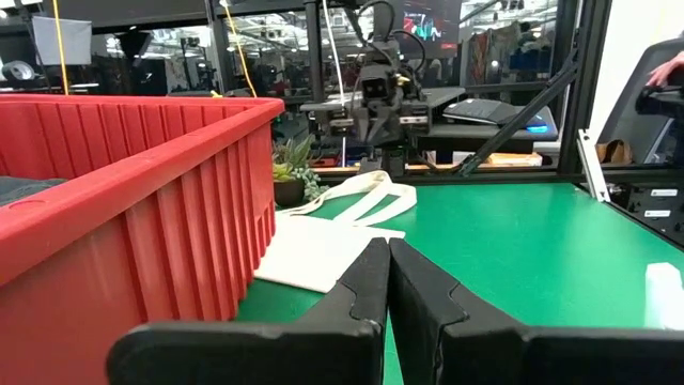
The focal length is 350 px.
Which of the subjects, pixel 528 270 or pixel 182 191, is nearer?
pixel 182 191

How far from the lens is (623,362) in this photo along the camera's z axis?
1.34 inches

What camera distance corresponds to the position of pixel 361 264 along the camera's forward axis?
8.6 cm

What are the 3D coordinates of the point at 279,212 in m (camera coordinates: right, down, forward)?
(-0.116, 0.028, 0.616)

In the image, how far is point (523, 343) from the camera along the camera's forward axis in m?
0.04

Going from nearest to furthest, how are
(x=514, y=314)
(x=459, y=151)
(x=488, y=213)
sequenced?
1. (x=514, y=314)
2. (x=488, y=213)
3. (x=459, y=151)

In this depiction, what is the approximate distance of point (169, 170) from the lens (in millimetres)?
193

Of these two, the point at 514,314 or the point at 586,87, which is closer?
the point at 514,314

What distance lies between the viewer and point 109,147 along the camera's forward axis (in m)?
0.46

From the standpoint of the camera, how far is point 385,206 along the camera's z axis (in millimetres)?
627

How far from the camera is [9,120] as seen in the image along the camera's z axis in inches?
17.71

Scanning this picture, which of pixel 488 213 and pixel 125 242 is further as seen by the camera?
pixel 488 213

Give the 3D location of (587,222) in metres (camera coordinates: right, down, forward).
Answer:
(0.372, 0.041, 0.526)

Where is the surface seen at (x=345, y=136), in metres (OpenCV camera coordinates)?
(0.002, -0.111, 0.641)

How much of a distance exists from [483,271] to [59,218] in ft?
1.35

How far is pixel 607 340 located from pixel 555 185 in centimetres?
76.3

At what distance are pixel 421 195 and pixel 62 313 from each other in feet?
1.96

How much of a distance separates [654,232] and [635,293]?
7.30 inches

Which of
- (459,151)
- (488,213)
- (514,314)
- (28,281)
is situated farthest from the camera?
(459,151)

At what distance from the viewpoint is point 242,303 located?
0.38 meters

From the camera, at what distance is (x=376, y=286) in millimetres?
73

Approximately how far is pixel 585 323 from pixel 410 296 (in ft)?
1.14

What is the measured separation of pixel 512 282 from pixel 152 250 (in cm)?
36.7
